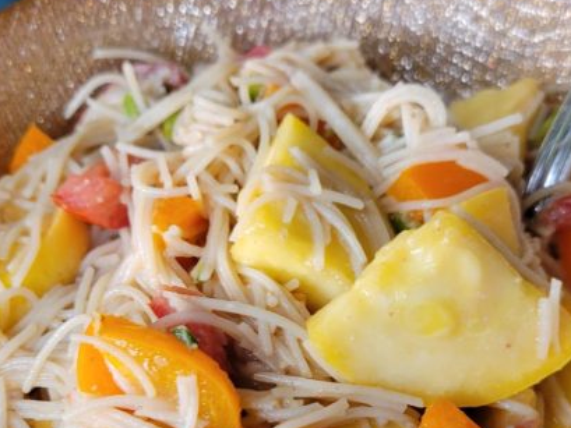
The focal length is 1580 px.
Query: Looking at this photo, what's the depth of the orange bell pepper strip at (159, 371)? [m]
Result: 0.294 m
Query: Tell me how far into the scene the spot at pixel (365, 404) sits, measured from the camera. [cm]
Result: 29.7 cm
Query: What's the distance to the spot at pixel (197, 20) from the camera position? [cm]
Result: 35.5 cm
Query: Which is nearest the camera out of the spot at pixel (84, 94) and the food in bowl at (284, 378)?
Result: The food in bowl at (284, 378)
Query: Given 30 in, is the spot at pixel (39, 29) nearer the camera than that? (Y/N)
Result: Y
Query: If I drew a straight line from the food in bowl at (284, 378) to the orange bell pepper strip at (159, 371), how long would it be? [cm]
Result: 2.5 cm
